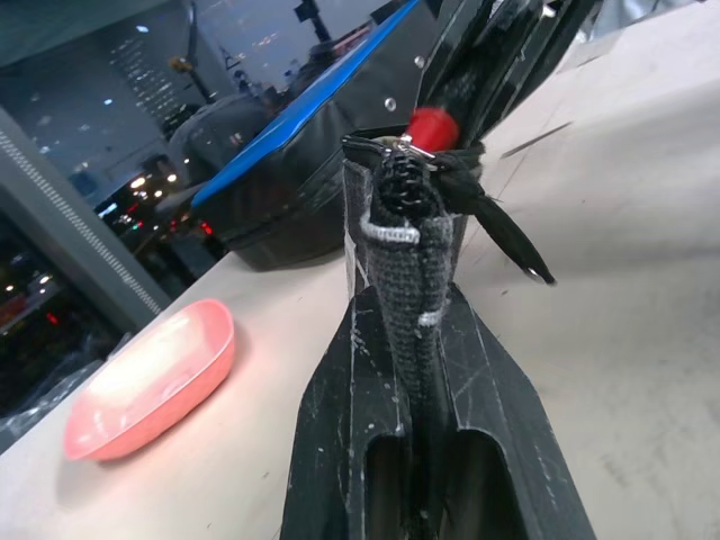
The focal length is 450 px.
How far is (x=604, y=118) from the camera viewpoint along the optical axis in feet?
1.232

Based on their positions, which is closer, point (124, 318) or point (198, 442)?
point (198, 442)

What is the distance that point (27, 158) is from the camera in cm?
67.3

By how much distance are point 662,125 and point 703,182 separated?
97mm

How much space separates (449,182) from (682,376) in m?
0.149

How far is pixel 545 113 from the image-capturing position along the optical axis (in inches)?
17.87

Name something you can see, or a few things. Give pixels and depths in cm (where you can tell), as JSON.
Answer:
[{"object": "red cap", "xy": [432, 126]}, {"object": "pouch fabric", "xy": [399, 259], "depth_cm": 6.1}]

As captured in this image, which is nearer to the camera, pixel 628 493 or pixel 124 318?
pixel 628 493

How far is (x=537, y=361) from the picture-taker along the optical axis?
0.670ft

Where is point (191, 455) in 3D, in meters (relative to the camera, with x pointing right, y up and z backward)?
(-0.110, -0.118, -0.286)

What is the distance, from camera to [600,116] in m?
0.382

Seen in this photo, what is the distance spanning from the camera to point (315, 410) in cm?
6.2

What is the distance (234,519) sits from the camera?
0.718 feet

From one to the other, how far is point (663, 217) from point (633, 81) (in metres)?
0.240

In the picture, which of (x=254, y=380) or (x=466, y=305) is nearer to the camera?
(x=466, y=305)

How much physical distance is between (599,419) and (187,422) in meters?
0.270

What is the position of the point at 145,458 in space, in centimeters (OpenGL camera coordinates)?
(-15.2, -13.1, -30.9)

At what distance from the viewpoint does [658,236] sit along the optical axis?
22.8 cm
